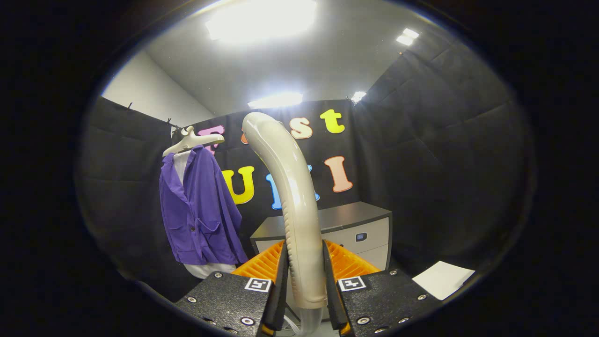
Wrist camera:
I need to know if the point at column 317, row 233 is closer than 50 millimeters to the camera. no
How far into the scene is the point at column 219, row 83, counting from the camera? around 1999 millimeters
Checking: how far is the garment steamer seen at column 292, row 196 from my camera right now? around 126 millimeters
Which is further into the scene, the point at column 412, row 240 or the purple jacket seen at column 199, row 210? the point at column 412, row 240
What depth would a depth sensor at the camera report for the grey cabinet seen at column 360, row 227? around 474 millimeters
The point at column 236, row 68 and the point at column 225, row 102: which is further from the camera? the point at column 225, row 102
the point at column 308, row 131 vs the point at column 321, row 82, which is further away the point at column 321, row 82
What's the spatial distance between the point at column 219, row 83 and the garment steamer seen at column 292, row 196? around 3100 millimeters
